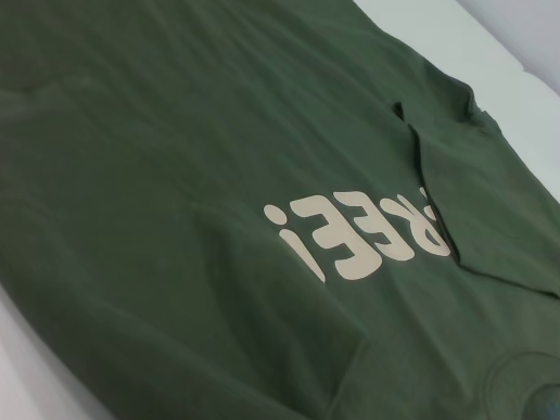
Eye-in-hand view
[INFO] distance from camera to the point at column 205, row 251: 28.2 cm
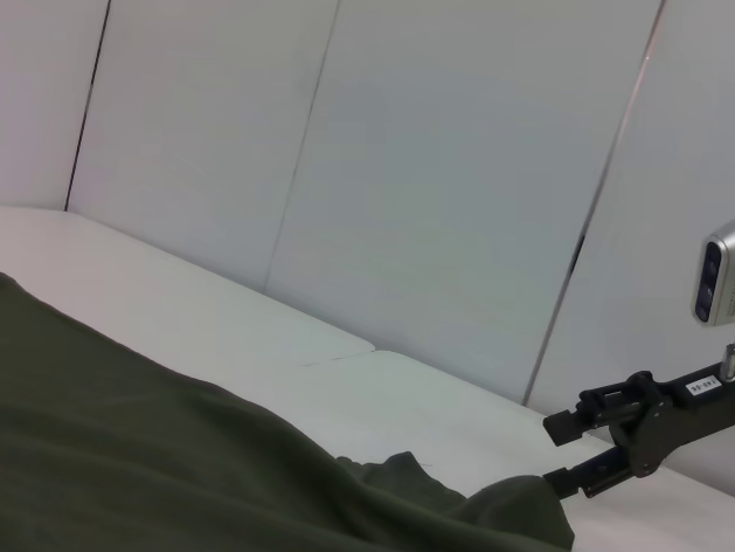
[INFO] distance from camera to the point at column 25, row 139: 101.9 cm
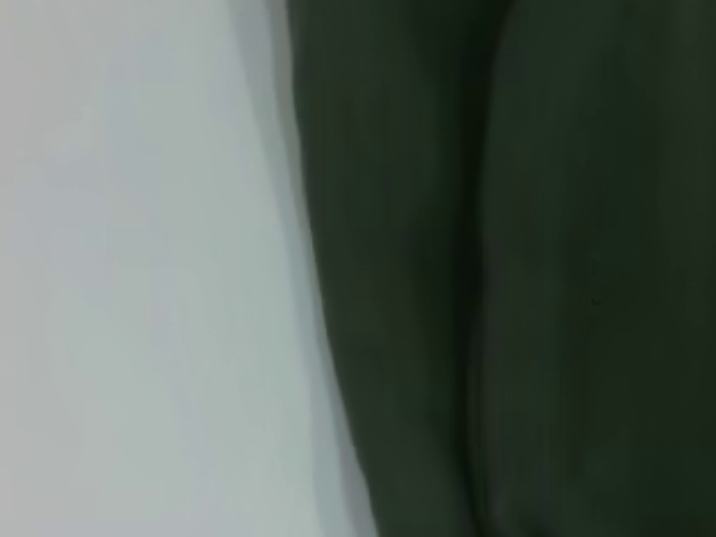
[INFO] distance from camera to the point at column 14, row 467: 19.3 cm
